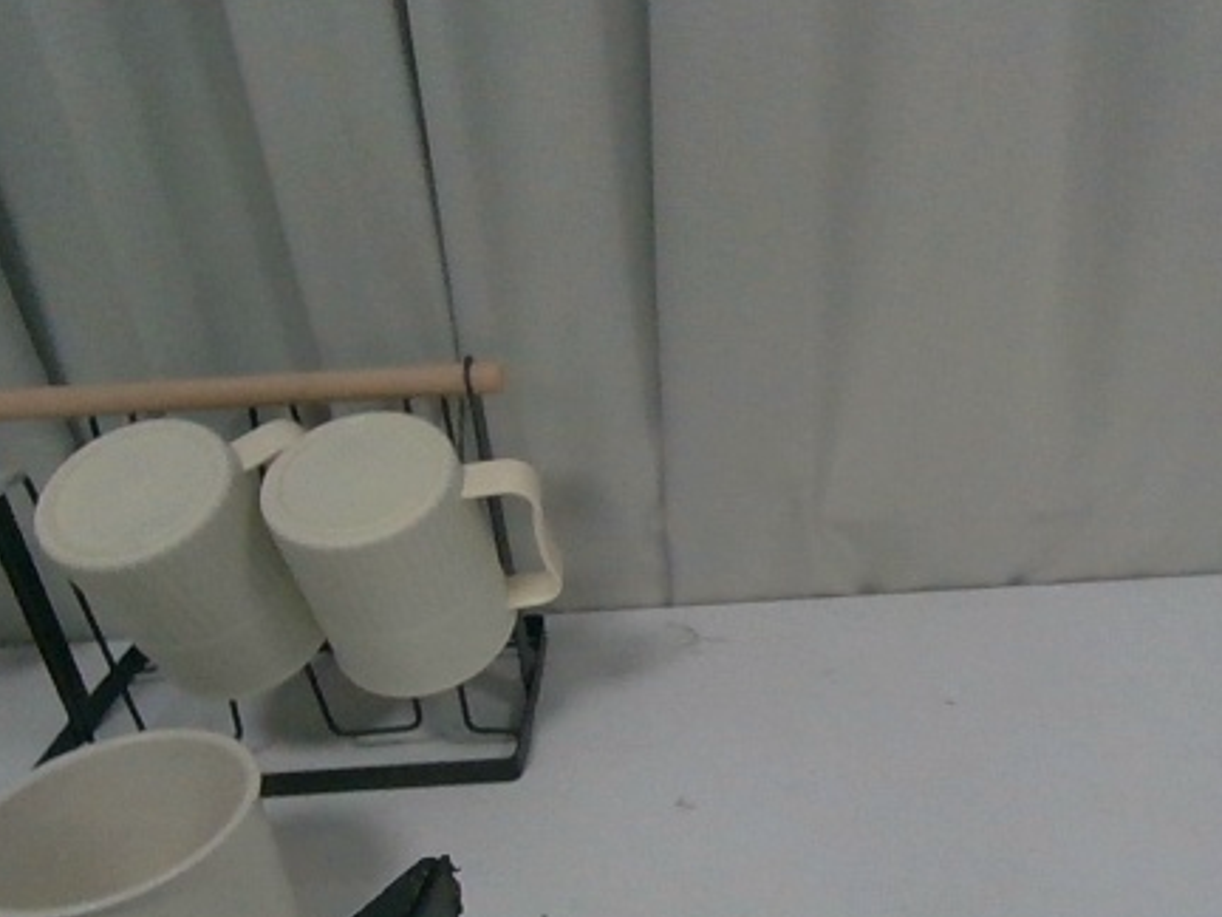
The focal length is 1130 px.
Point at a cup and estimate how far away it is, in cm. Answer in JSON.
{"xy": [374, 513], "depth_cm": 41.7}
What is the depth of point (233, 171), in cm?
48.8
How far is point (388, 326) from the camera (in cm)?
52.3
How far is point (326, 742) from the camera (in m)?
0.542
